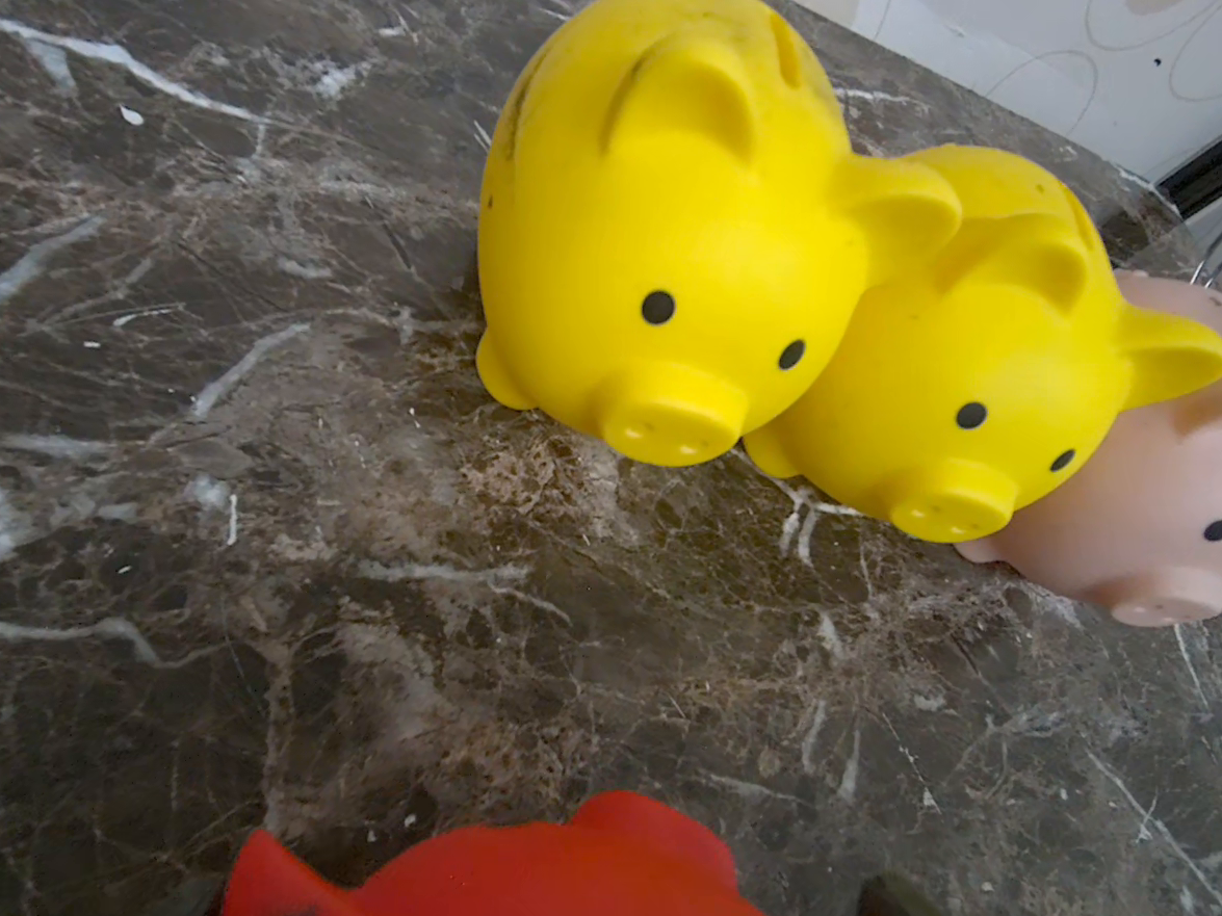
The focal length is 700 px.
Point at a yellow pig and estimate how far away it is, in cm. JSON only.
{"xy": [690, 225], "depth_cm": 14.7}
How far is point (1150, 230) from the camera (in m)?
0.541
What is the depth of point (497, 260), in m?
0.177
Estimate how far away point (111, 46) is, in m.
0.207
